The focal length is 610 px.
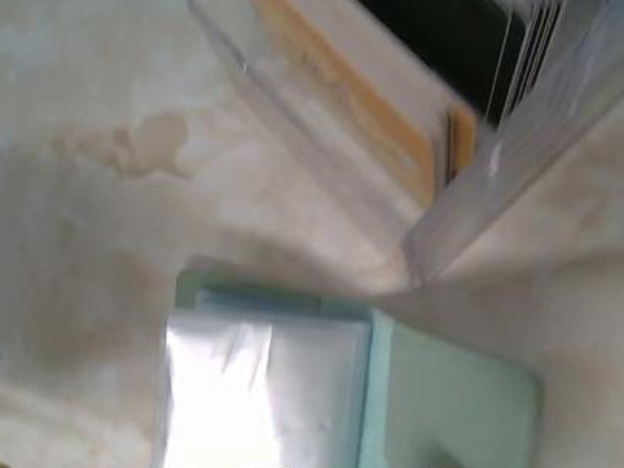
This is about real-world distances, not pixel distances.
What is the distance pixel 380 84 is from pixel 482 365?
3.68 inches

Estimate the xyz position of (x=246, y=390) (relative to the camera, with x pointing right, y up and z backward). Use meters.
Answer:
(-0.021, -0.051, -0.198)

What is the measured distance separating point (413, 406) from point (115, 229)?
0.472 feet

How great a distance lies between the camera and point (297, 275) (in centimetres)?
21.8

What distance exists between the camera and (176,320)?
20.5cm

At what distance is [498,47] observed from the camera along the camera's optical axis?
5.16 inches

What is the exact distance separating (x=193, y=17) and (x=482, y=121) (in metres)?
0.150

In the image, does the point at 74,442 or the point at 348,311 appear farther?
the point at 74,442

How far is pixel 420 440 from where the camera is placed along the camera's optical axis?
0.632ft

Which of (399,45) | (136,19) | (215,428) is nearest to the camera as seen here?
(399,45)

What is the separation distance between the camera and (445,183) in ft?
0.525

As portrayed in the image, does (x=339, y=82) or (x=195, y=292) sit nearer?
(x=339, y=82)

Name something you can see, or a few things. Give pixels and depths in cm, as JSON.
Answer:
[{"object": "holder", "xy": [457, 403], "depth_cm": 18.8}]

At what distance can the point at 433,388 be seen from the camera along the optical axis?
0.629ft

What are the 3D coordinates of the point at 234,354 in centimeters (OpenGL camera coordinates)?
(-2.5, -4.0, -19.9)

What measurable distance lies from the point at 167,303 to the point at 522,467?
5.72 inches

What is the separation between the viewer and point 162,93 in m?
0.252

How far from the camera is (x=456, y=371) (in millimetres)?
189
